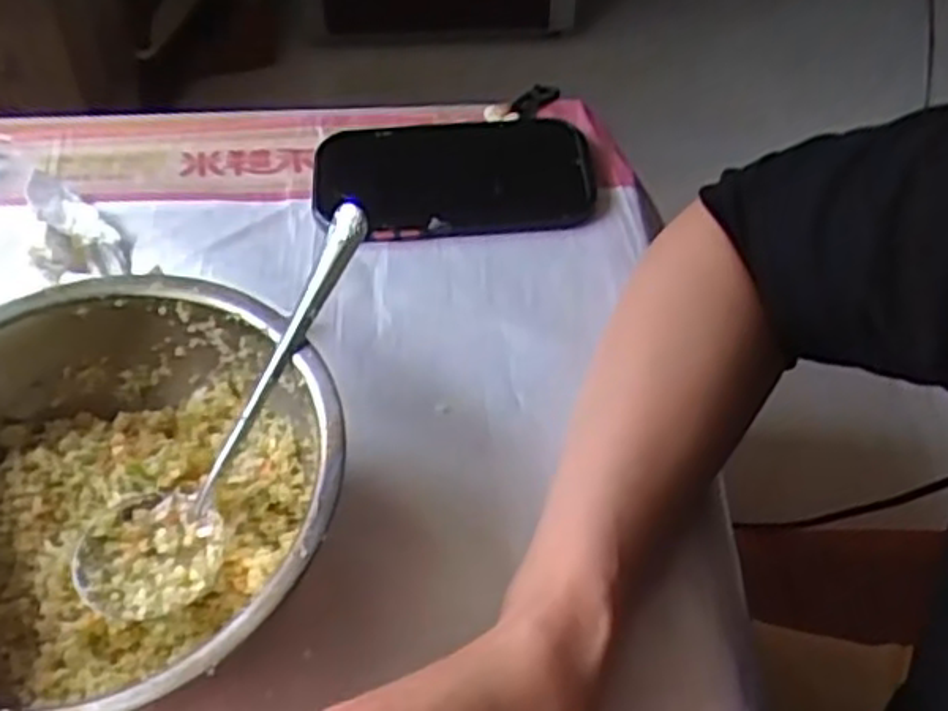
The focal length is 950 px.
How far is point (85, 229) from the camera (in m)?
0.486
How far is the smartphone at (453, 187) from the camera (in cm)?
53.7
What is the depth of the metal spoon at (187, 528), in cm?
36.5
